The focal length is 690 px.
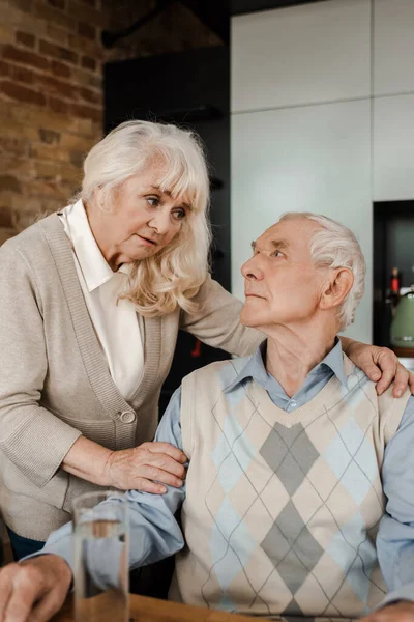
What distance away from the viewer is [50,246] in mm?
1666

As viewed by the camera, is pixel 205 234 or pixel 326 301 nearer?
pixel 326 301

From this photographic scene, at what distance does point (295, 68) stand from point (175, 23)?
53.6 inches

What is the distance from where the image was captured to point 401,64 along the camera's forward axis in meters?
3.06

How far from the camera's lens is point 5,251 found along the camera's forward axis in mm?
1614

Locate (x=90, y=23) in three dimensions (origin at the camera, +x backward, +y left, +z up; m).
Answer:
(-3.57, 0.61, 1.49)

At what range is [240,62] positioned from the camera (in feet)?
11.0

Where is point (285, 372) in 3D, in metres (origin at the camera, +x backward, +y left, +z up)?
(-1.53, -0.17, -0.14)

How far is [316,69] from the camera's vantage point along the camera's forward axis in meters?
3.20

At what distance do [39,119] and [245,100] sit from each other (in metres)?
0.99

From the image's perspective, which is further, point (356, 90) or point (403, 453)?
point (356, 90)

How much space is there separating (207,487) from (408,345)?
6.15 feet

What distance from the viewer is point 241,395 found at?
1508 mm

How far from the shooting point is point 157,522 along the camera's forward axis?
1.40 metres

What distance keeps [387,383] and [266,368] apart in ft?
0.91

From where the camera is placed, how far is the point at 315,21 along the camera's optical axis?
3197 mm

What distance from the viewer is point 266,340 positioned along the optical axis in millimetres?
1615

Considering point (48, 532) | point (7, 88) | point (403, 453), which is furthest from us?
point (7, 88)

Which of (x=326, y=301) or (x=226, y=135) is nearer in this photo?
(x=326, y=301)

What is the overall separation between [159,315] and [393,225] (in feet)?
6.25

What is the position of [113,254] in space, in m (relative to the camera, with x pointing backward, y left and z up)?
(-1.78, 0.24, 0.15)

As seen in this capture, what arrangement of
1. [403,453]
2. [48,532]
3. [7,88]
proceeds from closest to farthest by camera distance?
[403,453] < [48,532] < [7,88]

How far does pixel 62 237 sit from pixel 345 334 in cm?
187
